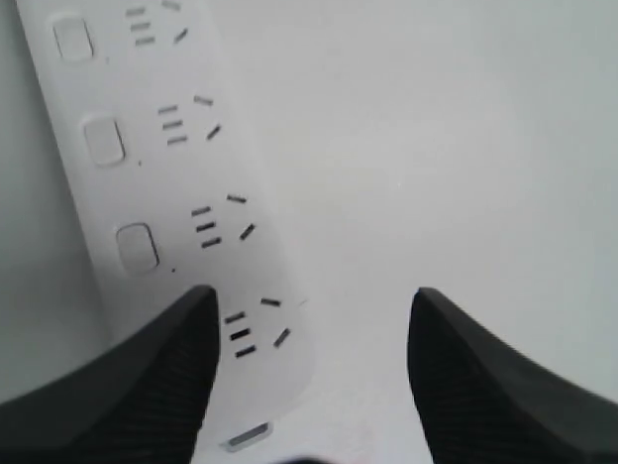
Depth of the surface at (x=129, y=450) from the viewer (cm)? Return JSON.
=> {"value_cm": 6.6}
For this image, determine the depth of the power strip at (x=192, y=172). In cm, please. Return JSON.
=> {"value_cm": 18.8}
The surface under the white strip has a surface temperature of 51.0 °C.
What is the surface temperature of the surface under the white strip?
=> 51.0 °C
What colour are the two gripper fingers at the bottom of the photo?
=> The gripper fingers are black.
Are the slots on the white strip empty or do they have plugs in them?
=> The slots are empty, with nothing plugged in.
Am I right that the surface at (x=495, y=363) is closer to the camera than the surface at (x=402, y=51), or not? Return JSON.
=> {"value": true}
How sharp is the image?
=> Soft and slightly blurry
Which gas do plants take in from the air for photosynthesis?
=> Carbon dioxide
How far from the camera would you say the surface at (x=602, y=48) is (cm)? Return JSON.
=> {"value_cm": 29.9}
